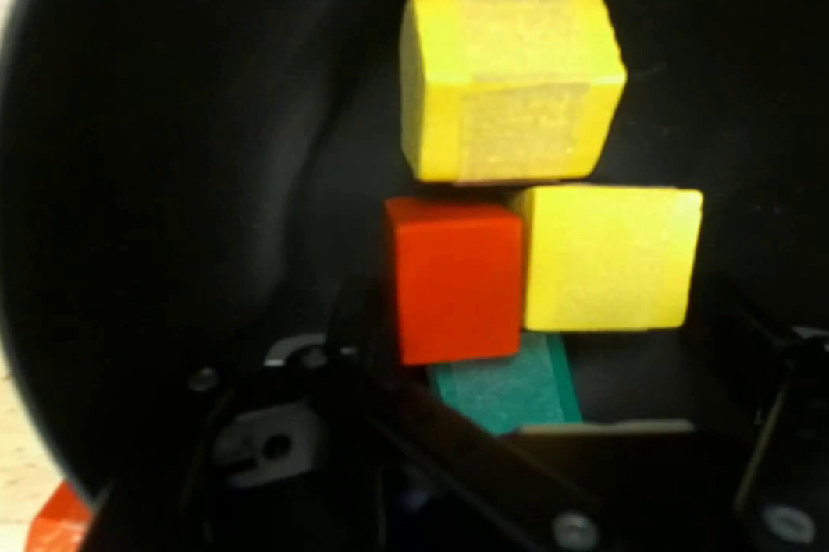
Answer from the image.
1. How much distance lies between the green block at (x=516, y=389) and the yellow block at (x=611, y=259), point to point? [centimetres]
About 3.9 cm, straight-line.
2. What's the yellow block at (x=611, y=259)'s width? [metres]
It measures about 0.040 m.
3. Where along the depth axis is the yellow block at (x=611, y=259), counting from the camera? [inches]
It's about 5.2 in away.
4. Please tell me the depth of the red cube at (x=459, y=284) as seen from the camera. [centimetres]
Roughly 12.9 cm.
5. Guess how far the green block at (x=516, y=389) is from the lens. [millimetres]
Maybe 141 mm.
